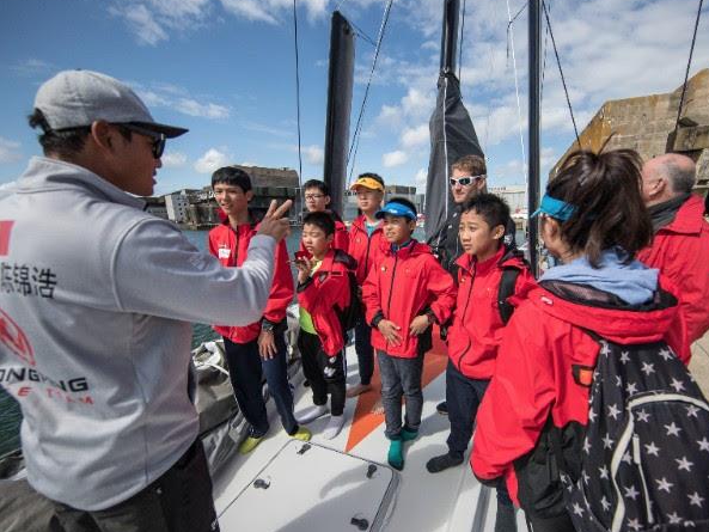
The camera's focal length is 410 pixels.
[request] What is the distance between the camera and the woman with long dark hair at (568,350)? Report lengths in centimetres.
[reply] 93.3
[request] camera to the man wearing dark sunglasses at (105,336) distance pls
Report lengths in centimetres.
[reply] 81.0
[request] Which one is more distant from the lens: the black sail cover or the white cap at (93,103)?
[reply] black sail cover
[request] Kindly provide the distance between the woman with long dark hair at (568,350) and the white cap at (93,103). Report lengths in centimetres.
[reply] 113.6
[request] How do the black backpack at (654,478) and the teenager with short dark hair at (480,330) compare, which is closer to the camera?
[reply] black backpack
[request] how far away is the surface at (105,225) from the camera in this shot
Report lengths in centimetres.
[reply] 76.4
